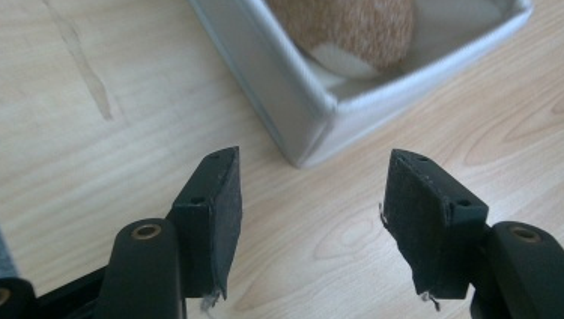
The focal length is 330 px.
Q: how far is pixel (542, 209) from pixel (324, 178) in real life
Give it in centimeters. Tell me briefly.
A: About 16.0 cm apart.
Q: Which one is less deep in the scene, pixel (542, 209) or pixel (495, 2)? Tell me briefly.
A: The nearer one is pixel (495, 2).
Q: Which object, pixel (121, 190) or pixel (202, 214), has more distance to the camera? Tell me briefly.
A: My answer is pixel (121, 190).
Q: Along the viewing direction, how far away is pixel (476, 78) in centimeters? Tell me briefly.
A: Looks like 24.3 cm.
